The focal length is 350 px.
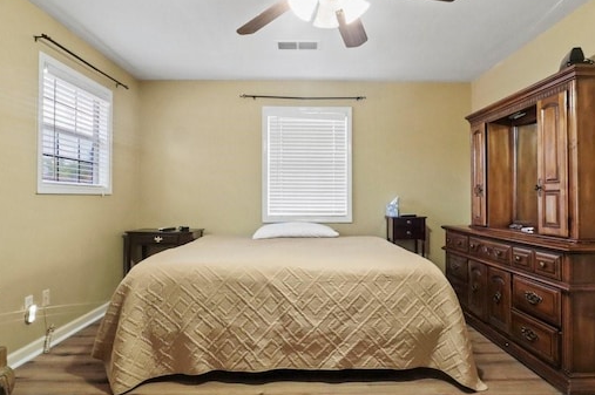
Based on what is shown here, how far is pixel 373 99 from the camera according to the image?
4062 mm

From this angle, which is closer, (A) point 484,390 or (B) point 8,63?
(A) point 484,390

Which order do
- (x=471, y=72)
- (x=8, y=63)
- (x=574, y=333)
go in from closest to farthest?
(x=574, y=333) → (x=8, y=63) → (x=471, y=72)

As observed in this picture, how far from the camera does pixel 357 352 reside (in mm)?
2119

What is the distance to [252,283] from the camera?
7.00 feet

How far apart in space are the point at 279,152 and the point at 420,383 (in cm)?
275

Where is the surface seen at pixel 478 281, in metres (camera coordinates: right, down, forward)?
(1.54, 0.72, 2.89)

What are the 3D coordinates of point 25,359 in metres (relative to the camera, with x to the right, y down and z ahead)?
(-1.89, 1.13, 2.50)

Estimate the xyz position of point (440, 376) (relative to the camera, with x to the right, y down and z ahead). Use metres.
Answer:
(0.92, 1.15, 2.19)

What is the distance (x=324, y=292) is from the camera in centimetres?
211

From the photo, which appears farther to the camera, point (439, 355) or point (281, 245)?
point (281, 245)

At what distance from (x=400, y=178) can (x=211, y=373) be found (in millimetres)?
2859

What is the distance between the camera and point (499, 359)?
2.43 m

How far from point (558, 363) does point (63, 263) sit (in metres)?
3.62

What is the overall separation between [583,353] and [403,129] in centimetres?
276

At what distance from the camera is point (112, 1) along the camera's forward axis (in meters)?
2.51

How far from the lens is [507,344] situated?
2.50 m

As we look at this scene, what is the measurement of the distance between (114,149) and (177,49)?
4.12 feet

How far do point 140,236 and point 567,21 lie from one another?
4224 mm

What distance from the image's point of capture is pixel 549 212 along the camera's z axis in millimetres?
2280

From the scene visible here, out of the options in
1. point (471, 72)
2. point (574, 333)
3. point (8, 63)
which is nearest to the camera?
point (574, 333)

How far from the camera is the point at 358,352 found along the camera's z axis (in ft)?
6.95

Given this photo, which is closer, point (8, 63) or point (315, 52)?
point (8, 63)
